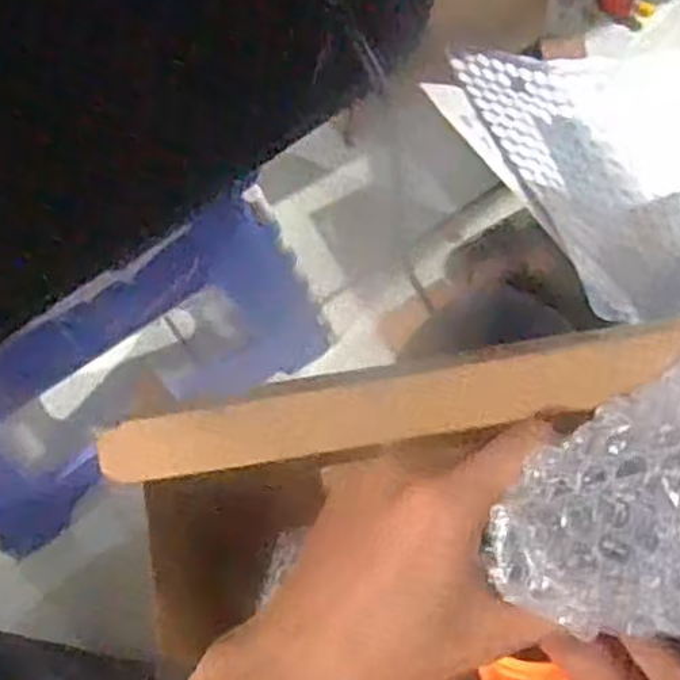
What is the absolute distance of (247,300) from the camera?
561 mm

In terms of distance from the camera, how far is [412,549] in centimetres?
24.9

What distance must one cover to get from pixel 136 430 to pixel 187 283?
23.3cm

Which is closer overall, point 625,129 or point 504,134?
point 504,134

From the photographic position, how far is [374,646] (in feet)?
0.821

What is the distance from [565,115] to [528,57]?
2.58 inches

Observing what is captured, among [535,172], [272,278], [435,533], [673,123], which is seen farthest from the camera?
[673,123]

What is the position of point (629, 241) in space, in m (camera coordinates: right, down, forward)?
(0.239, -0.079, 0.687)

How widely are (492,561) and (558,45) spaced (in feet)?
2.188

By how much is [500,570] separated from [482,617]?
0.017 metres

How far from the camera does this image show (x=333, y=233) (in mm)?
754

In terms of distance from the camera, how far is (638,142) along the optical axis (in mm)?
766

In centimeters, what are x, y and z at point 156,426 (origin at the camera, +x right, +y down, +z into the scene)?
(-6.5, 3.1, 29.2)

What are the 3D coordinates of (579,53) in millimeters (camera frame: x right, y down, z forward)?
(223, -264, 797)

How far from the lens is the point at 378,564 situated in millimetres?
251

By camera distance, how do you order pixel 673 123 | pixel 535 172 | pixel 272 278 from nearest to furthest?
pixel 272 278 → pixel 535 172 → pixel 673 123

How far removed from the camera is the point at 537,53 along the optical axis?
0.790 metres

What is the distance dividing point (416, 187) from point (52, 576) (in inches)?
18.19

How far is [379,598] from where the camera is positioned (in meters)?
0.250

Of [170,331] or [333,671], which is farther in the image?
[170,331]

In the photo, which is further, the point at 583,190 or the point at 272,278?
the point at 583,190

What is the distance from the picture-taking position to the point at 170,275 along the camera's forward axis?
0.499 metres

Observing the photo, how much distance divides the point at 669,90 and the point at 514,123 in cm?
20.4
